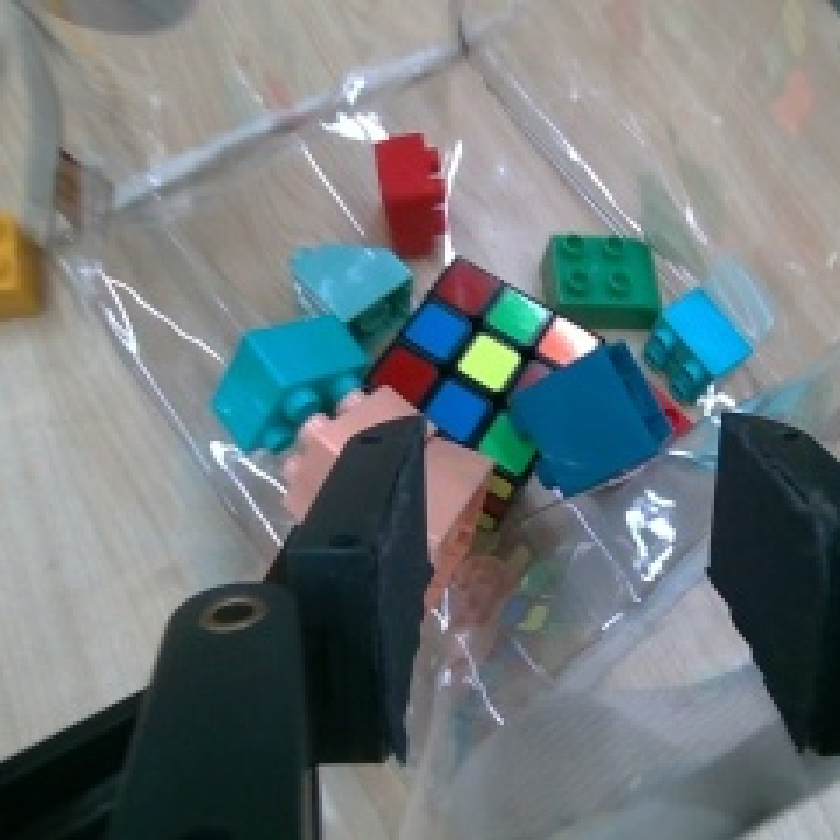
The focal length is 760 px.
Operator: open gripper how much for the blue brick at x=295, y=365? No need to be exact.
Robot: approximately 3 cm
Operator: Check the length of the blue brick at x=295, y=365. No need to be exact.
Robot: approximately 4 cm
